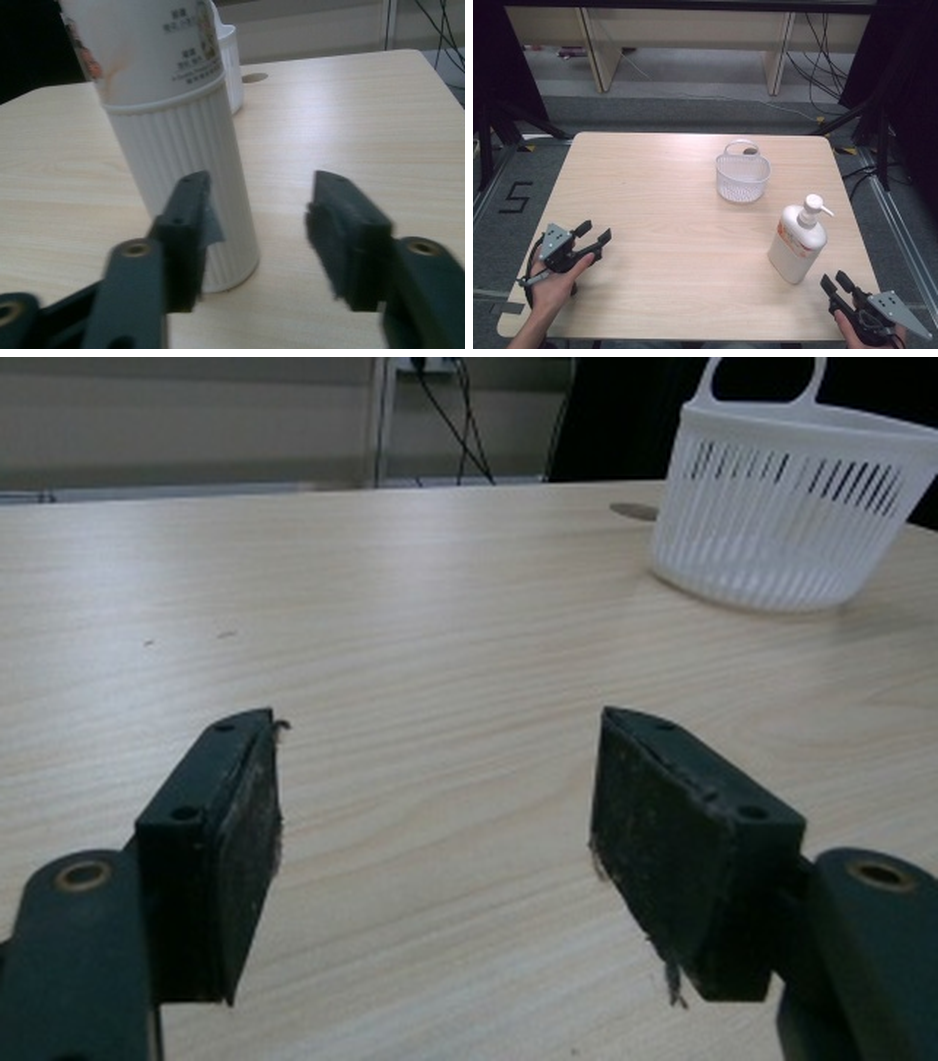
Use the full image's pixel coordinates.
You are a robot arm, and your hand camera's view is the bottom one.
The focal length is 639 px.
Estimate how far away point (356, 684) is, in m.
0.264
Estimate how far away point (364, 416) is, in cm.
161.7
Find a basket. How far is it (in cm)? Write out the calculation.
Position in the image: (796, 508)
Edges: (678, 429), (883, 551)
Span in the image = √((883 − 678)² + (551 − 429)²) = 239 px
Actual span ≈ 13.1 cm
Distance from the camera = focal length × actual span ÷ span in the image = 639 × 13.1 ÷ 239 = 35.0 cm
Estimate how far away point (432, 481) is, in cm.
177.8
